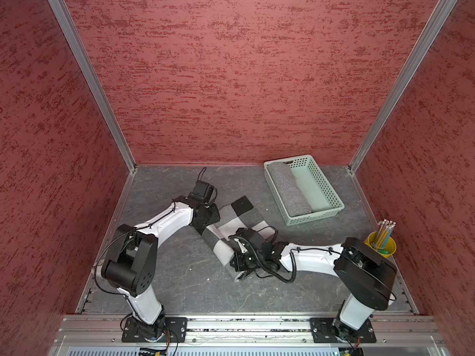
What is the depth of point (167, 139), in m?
1.132
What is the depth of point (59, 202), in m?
0.747
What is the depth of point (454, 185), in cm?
70.4
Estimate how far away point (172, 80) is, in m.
0.904
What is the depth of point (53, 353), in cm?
72.0
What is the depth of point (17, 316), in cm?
60.6
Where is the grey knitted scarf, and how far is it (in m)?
(282, 174), 1.088 m
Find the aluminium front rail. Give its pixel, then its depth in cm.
(108, 330), 76.9 cm
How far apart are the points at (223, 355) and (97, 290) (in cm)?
49.4
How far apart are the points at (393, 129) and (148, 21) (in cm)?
102.1
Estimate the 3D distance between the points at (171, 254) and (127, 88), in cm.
69.1
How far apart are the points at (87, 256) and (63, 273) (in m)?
0.142
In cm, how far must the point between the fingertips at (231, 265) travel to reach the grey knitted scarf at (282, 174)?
47.8
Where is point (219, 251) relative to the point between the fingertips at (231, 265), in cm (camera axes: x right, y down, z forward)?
-4.8, -5.1, 0.8
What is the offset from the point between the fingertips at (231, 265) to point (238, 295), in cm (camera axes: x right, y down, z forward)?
2.4, 9.2, -4.8
